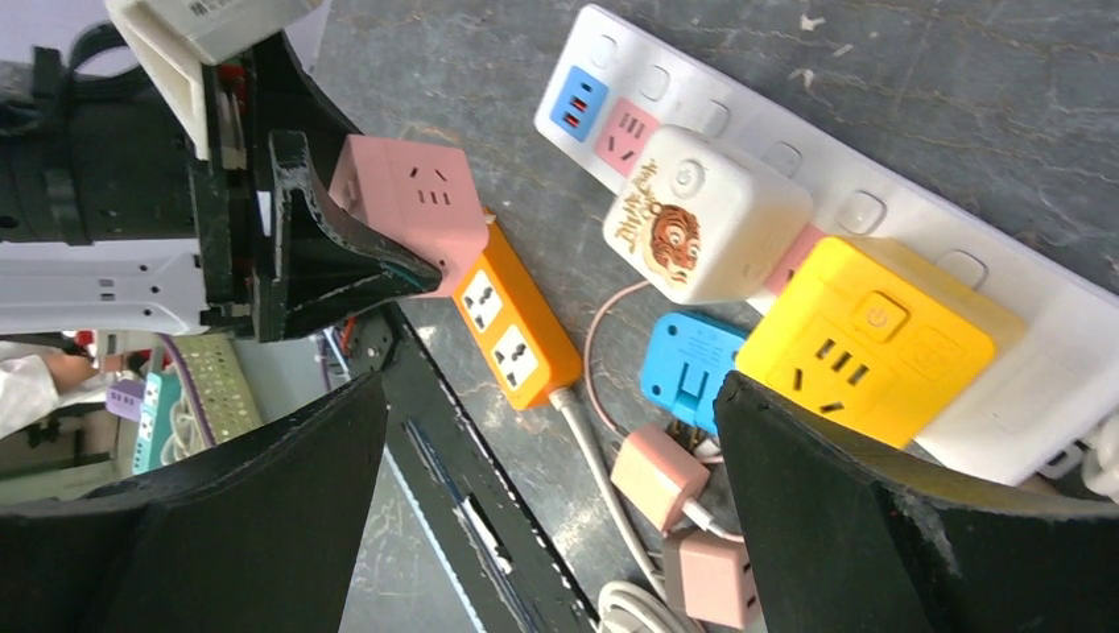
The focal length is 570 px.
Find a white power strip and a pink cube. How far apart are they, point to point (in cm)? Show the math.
White power strip: at (1043, 394), depth ≈ 19.3 cm
Pink cube: at (401, 185), depth ≈ 26.2 cm
Gap in the image plane ≈ 25.3 cm
Depth gap = 26.2 - 19.3 = 6.9 cm
Distance = √(gap in the image plane² + depth gap²) = √(25.3² + 6.9²) = 26.2 cm
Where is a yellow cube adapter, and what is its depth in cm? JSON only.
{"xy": [875, 336], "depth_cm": 17.5}
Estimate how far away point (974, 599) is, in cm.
6.0
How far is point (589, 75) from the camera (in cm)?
32.2
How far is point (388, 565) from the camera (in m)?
0.570
